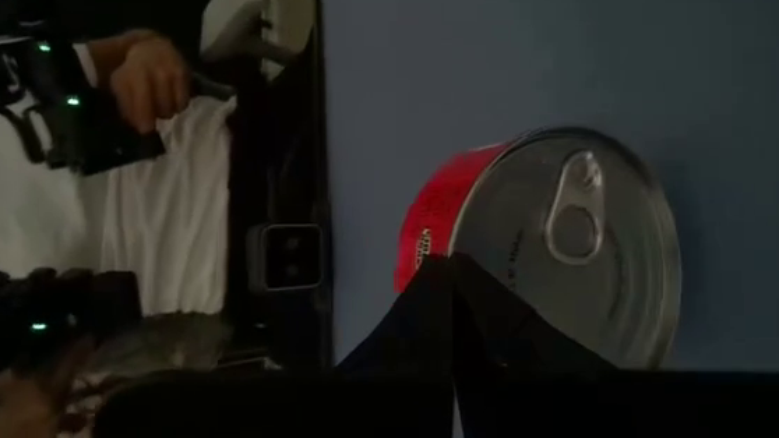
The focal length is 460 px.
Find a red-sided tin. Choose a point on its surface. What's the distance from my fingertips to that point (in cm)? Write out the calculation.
Where the fingertips would meet: pixel (443, 267), depth ≈ 10.9 cm
Red-sided tin: pixel (543, 202), depth ≈ 12.1 cm
Forward = object depth − fingertip depth = 12.1 − 10.9 = 1.2 cm
Right of the fingertips ≈ 2.8 cm
Down from the fingertips ≈ -1.5 cm
Total distance = √(forward² + right² + down²) = √(1.2² + 2.8² + (-1.5)²) = 3.4 cm
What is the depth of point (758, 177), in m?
0.140
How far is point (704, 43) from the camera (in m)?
0.153
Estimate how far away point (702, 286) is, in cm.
15.0
